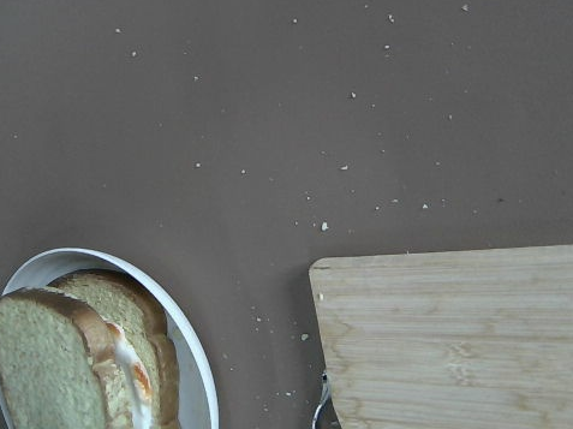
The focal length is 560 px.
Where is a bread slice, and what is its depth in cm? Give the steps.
Location: (123, 302)
Edges: (88, 270), (177, 397)
Apparent span = √((177 − 88)² + (397 − 270)²) = 155 px
Real span ≈ 10.4 cm
Depth = focal length × real span ÷ apparent span = 560 × 10.4 ÷ 155 = 37.6 cm
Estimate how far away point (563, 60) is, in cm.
25.5
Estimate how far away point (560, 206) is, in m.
0.26
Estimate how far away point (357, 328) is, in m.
0.30
